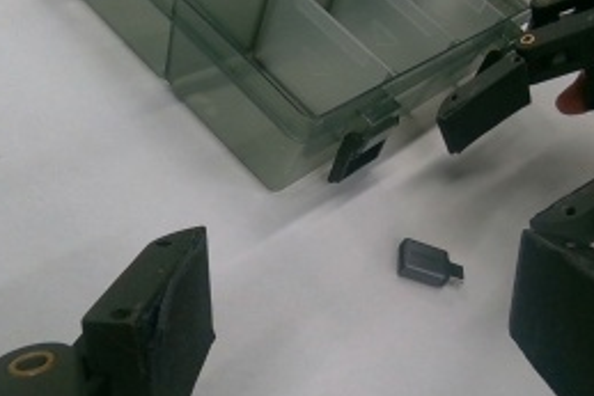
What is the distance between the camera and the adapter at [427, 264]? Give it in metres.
~0.188 metres
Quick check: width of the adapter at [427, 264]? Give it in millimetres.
~15 millimetres
